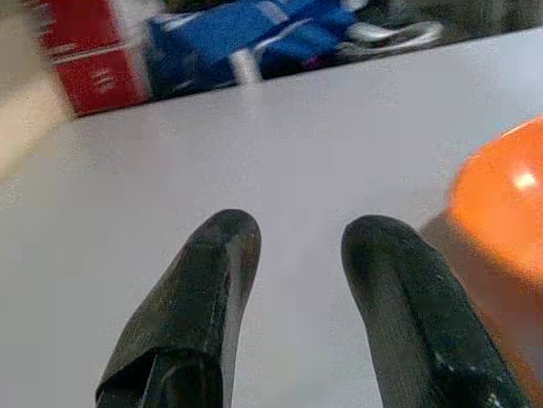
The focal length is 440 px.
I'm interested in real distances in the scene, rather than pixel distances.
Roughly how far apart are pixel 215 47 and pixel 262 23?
0.10 metres

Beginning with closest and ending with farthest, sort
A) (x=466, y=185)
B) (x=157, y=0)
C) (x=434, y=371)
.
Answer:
(x=434, y=371), (x=466, y=185), (x=157, y=0)

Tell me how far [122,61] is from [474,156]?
0.69m

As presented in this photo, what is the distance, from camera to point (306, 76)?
0.74 m

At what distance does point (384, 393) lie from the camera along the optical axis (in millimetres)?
82

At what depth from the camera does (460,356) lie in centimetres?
5.9

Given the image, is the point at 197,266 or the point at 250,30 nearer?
the point at 197,266

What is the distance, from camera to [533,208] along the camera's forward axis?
0.30m

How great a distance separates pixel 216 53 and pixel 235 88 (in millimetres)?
68

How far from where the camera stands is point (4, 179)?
609 millimetres

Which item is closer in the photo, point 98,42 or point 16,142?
point 16,142

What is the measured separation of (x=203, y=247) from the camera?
7.9cm

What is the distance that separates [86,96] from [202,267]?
848 millimetres

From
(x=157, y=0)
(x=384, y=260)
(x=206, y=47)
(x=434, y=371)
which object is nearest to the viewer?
(x=434, y=371)

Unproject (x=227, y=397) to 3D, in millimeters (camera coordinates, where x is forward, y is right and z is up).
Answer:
(67, -7, -30)

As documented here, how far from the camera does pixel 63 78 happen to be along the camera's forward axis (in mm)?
802

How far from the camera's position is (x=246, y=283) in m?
0.09

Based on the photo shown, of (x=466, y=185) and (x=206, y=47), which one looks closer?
(x=466, y=185)

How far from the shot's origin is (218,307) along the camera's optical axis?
6.6 cm

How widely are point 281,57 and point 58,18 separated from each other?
1.359ft

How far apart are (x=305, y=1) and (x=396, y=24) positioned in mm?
217

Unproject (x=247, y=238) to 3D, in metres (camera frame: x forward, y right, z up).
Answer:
(0.091, -0.005, -0.007)

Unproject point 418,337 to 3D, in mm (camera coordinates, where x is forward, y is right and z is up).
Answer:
(64, 21, -19)
